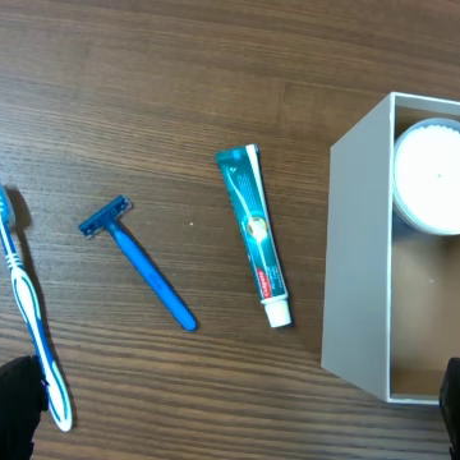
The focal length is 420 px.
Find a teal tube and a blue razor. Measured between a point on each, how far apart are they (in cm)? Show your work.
Teal tube: pixel (237, 160), depth ≈ 33.2 cm
Blue razor: pixel (104, 219), depth ≈ 30.5 cm
Offset across the image ≈ 10.8 cm
Depth offset = 33.2 - 30.5 = 2.7 cm
Straight-line distance = √(offset across the image² + depth offset²) = √(10.8² + 2.7²) = 11.1 cm
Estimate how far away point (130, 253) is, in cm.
30.1
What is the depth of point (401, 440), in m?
0.330
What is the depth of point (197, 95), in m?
0.344
